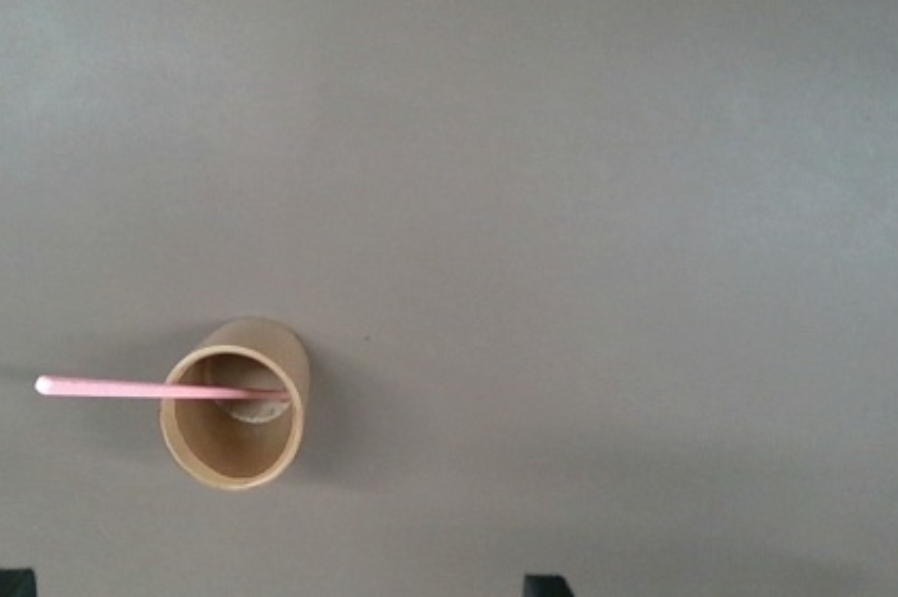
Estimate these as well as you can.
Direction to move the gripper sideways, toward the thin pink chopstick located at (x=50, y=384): left.
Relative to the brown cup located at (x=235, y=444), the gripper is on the right.
